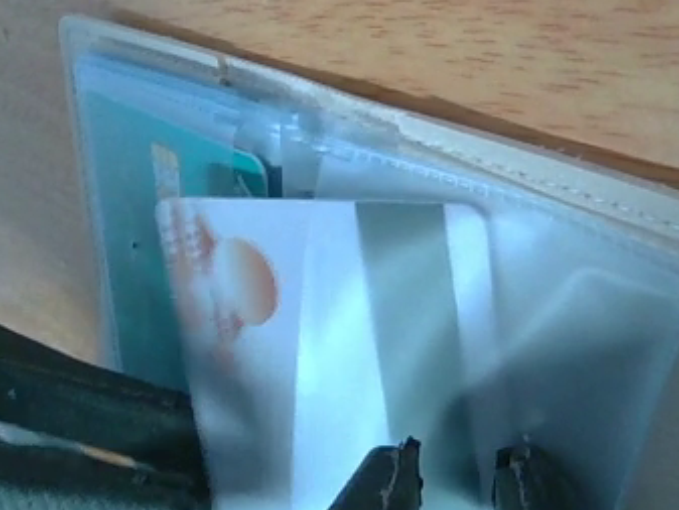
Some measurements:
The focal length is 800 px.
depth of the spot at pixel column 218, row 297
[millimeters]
Roughly 122 mm.
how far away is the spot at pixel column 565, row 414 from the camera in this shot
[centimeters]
Close to 8.4 cm.
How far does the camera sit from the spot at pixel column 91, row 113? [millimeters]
Approximately 150 mm.
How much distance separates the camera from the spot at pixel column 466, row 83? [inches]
About 3.5 in.
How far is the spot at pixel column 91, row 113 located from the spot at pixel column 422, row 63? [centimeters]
7.8 cm
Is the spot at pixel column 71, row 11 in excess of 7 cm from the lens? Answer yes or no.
yes
